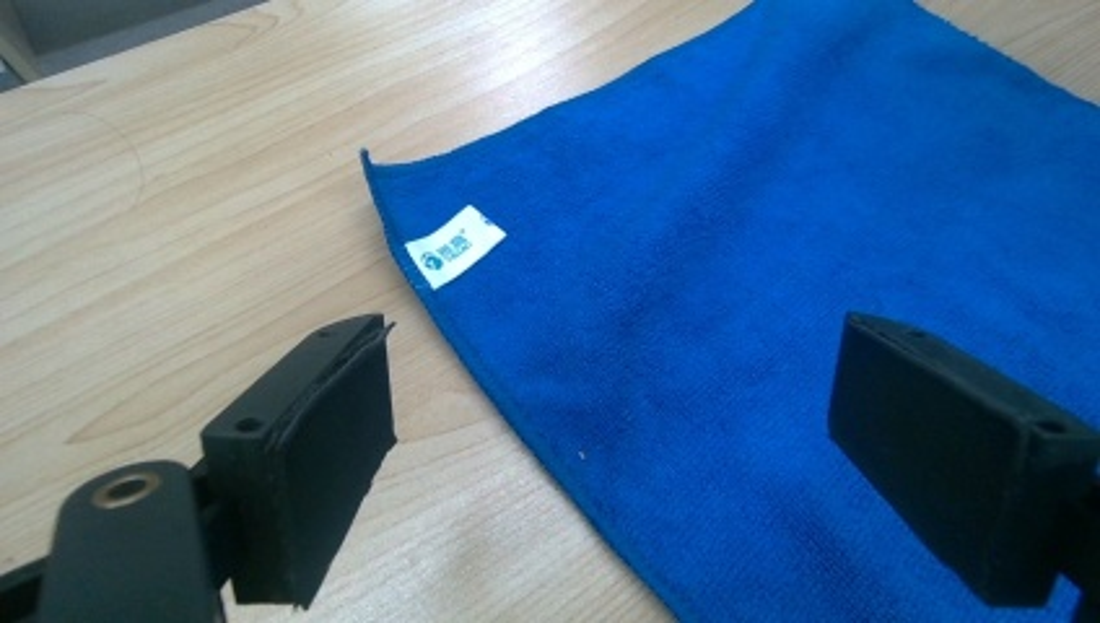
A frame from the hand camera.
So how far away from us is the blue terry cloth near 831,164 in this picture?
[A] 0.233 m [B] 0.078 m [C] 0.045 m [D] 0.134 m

A

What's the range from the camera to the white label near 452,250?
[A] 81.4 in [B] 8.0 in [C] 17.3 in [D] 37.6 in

B

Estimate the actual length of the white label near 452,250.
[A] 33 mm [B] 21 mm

A

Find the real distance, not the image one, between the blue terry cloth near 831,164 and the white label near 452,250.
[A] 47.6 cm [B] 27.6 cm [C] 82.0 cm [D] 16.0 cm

D

